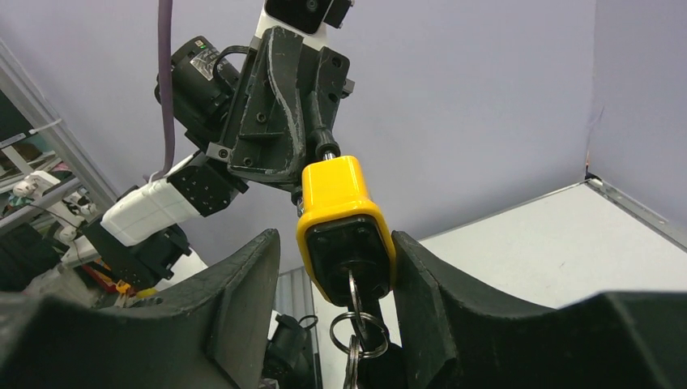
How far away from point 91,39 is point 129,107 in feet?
0.38

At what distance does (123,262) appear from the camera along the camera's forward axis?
1.579ft

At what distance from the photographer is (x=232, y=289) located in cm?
8.4

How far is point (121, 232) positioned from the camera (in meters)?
0.45

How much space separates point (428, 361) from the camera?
84mm

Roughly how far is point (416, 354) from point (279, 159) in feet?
0.39

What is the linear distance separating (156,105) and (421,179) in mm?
564

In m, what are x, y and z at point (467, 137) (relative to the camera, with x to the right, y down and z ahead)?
(0.281, -0.125, 0.777)

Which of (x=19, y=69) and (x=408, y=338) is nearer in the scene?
(x=408, y=338)

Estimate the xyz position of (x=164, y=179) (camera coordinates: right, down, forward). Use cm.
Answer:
(-18.6, -1.5, 36.8)

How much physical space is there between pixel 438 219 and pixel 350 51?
0.46 metres

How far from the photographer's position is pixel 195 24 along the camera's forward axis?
574 millimetres

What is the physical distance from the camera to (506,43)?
2.243ft

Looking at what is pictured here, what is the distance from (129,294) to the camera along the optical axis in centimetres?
98.2

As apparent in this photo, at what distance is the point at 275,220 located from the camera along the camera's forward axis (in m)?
0.81

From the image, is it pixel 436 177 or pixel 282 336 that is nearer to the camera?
pixel 282 336

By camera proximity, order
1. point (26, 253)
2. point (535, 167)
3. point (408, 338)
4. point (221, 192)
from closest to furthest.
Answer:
point (408, 338) < point (221, 192) < point (535, 167) < point (26, 253)

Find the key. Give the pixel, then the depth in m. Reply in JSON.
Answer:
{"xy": [354, 285], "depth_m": 0.119}
